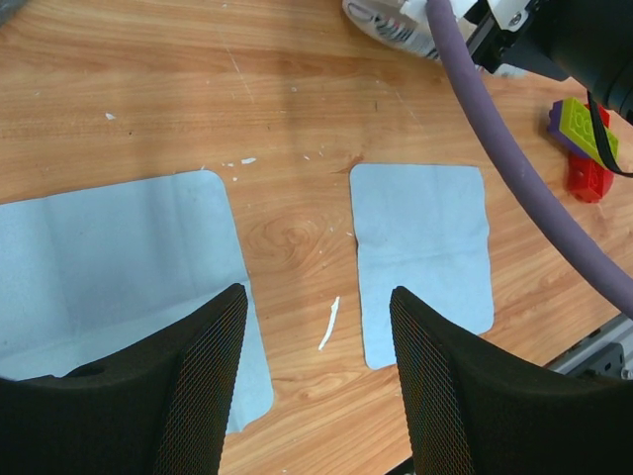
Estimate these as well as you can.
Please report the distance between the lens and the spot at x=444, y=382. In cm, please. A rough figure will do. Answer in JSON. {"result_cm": 8}
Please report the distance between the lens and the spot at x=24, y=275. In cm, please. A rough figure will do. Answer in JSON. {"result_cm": 17}
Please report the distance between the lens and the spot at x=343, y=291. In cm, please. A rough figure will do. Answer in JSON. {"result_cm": 27}
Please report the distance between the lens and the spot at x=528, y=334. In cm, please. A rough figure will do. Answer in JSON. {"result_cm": 38}
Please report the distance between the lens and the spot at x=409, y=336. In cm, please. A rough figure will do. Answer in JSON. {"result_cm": 12}
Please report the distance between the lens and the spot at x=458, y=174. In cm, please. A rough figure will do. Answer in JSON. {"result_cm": 33}
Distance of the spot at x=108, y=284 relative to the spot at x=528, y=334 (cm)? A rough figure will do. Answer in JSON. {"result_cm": 35}
